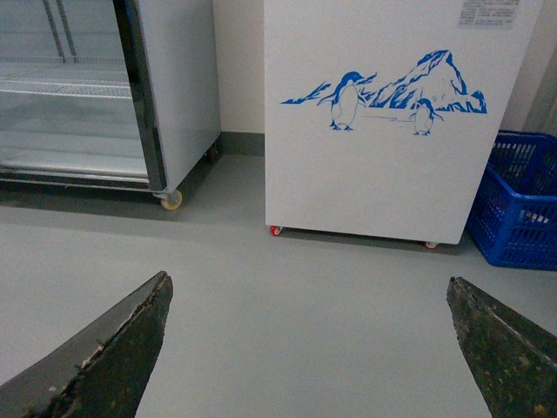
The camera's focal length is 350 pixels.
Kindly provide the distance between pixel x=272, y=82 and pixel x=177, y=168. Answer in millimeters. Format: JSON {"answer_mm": 340}
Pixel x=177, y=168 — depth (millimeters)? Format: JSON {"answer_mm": 901}
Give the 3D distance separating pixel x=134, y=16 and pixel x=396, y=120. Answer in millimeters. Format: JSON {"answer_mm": 585}
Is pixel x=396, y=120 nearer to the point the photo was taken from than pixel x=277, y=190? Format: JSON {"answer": true}
